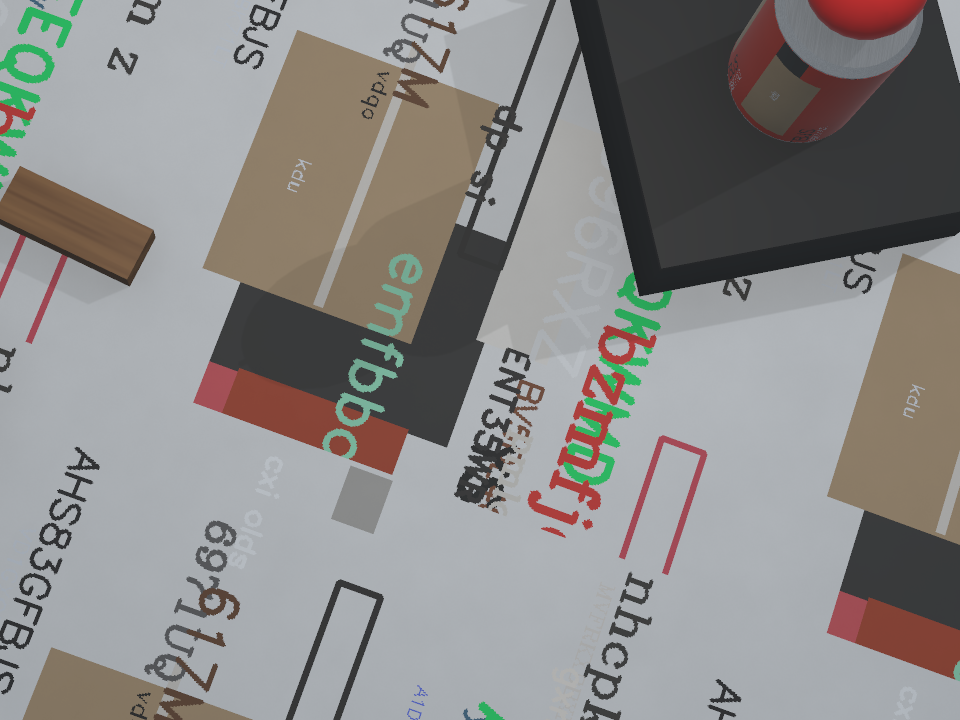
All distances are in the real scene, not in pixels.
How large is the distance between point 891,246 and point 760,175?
108mm

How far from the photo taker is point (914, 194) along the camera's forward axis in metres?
1.006

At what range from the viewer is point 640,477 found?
40.40 inches

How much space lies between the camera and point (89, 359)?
39.76 inches

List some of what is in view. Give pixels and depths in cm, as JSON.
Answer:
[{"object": "block", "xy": [75, 226], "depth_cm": 100.6}]

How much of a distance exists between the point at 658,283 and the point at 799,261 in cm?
8.6

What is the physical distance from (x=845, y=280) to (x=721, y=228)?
0.349 feet

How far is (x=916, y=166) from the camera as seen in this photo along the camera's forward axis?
3.311 ft

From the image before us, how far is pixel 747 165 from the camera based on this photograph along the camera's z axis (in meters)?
1.000

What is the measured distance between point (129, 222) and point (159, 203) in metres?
0.027

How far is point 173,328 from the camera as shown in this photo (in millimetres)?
1017

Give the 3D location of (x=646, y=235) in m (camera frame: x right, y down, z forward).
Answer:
(0.089, -0.067, 1.000)

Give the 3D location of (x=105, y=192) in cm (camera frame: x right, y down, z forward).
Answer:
(-20.6, -9.2, 102.8)

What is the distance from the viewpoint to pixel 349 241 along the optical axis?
103.6 centimetres

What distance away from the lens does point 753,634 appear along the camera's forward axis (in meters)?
1.015

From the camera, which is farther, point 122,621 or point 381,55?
point 381,55
